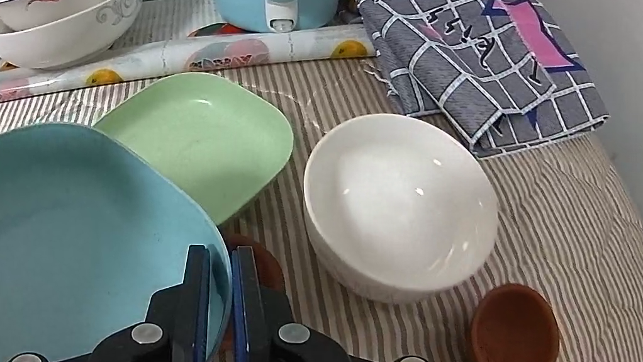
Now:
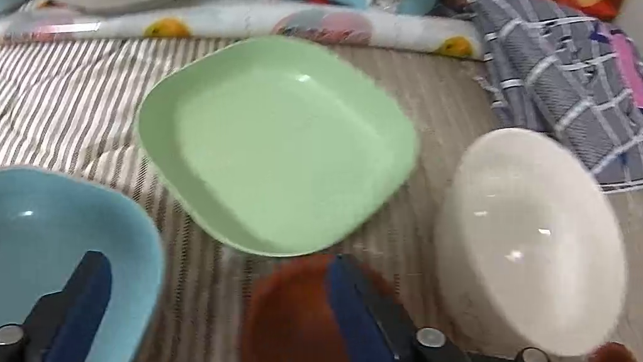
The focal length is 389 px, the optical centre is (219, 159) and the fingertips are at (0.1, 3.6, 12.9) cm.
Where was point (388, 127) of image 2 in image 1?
[272, 131]
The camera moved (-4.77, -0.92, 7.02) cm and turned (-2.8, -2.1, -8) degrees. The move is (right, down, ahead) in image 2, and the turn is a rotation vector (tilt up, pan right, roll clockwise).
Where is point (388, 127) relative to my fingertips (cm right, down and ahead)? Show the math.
In image 1: (272, 131)
Lens distortion: too large to triangulate
Estimated depth ≈ 21.9 cm
Right of the camera ≈ 10.2 cm
Down from the camera ≈ -1.9 cm
Offset = (right, down, depth) - fingertips = (10.2, -1.9, 21.9) - (0.1, 3.6, 12.9) = (10.1, -5.5, 9.0) cm
Between the fingers? no
